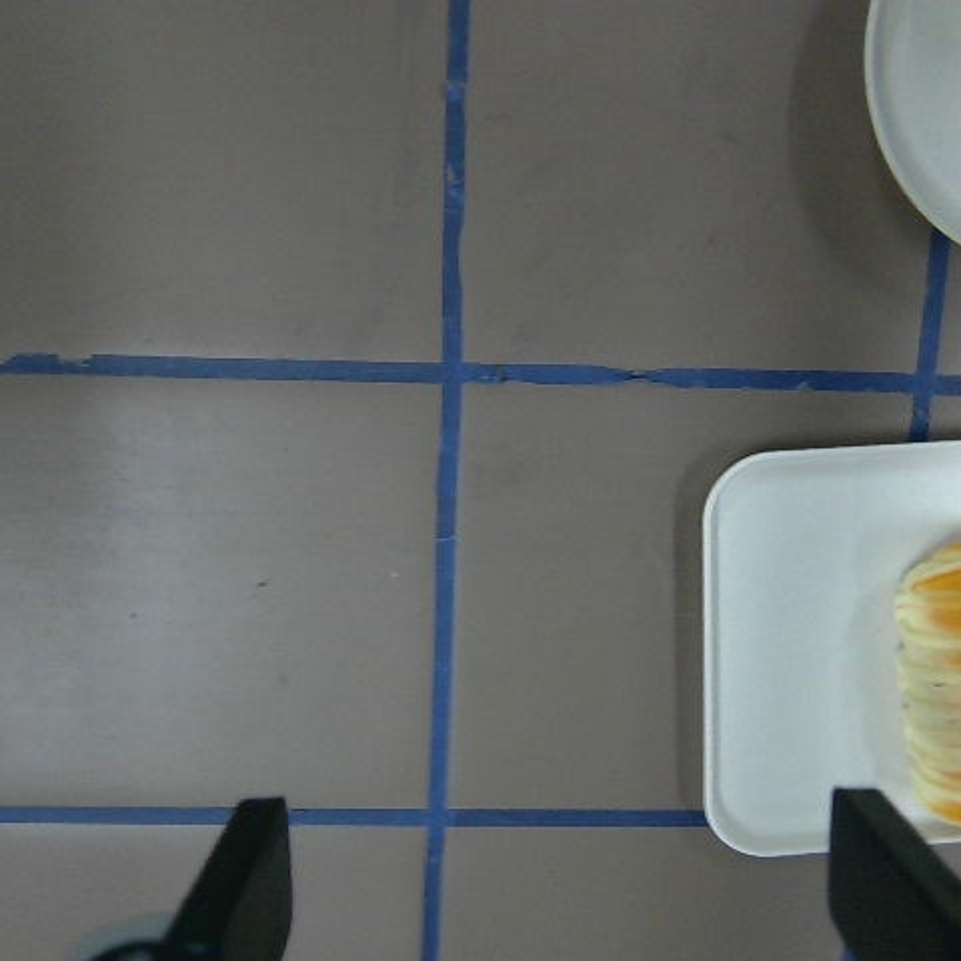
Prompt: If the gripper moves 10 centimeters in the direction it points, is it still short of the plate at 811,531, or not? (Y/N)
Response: Y

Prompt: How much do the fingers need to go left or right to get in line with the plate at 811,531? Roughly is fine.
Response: right: 15 centimeters

